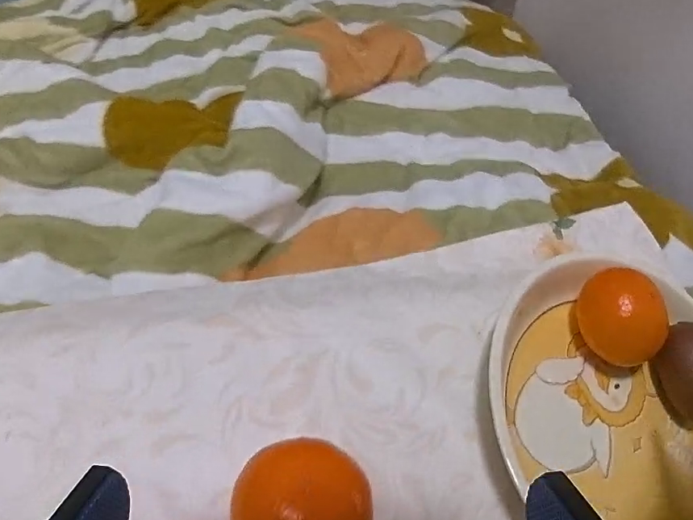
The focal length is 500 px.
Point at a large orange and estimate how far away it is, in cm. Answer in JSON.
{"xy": [299, 504], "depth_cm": 17.9}
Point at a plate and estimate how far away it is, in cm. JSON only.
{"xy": [657, 479], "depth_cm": 23.4}
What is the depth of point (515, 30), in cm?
87.6
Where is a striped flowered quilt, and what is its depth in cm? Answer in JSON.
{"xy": [106, 132], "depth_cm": 53.1}
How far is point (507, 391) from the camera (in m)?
0.248
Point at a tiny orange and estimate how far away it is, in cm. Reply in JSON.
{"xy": [622, 318], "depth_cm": 23.6}
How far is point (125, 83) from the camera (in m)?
0.653
